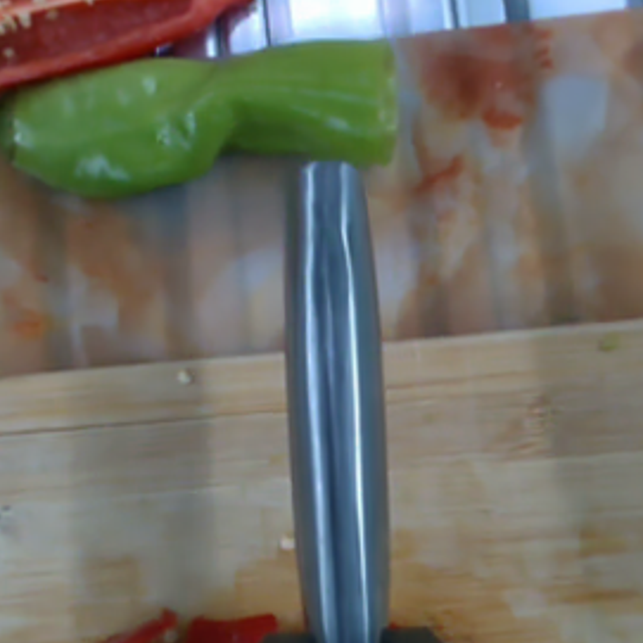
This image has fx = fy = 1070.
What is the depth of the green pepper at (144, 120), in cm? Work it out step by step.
Actual span ≈ 3.9 cm
Edge pixels: (137, 63), (153, 188)
Span in the image = √((153 - 137)² + (188 - 63)²) = 126 px
Depth = focal length × actual span / span in the image = 1070 × 3.9 / 126 = 33.1 cm
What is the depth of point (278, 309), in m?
0.341
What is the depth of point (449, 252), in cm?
34.1
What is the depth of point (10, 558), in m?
0.314
